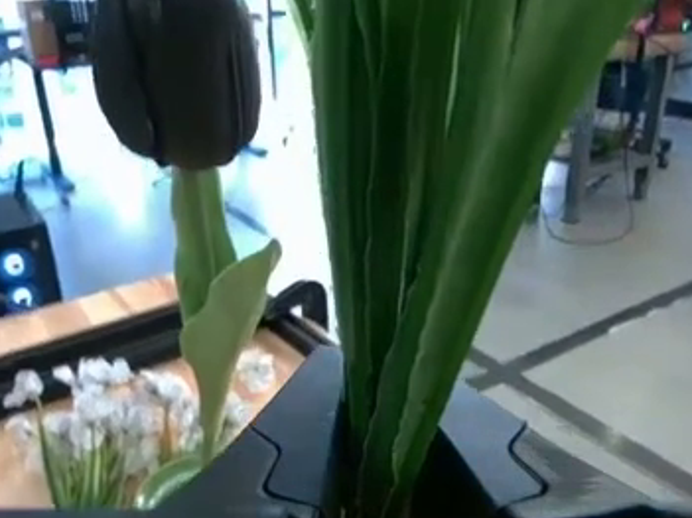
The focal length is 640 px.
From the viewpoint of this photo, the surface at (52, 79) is 3.651 m away.
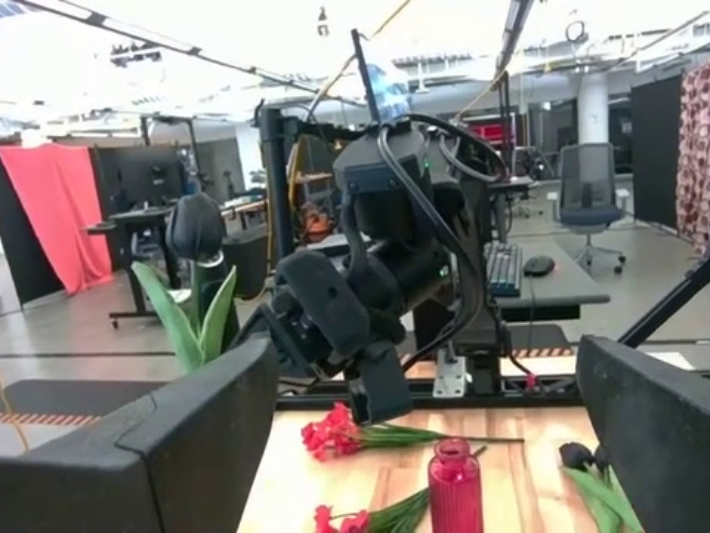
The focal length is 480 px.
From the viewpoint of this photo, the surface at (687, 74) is 4.425 m away.
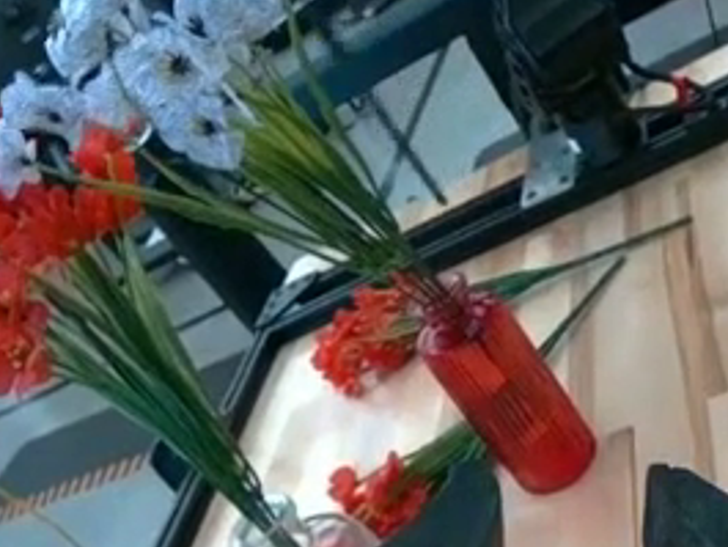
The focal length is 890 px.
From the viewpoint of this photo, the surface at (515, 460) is 0.476 m away.
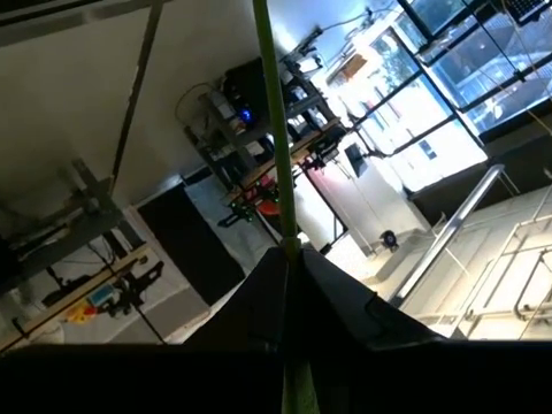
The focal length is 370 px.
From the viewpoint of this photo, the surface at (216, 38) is 2.492 m away.
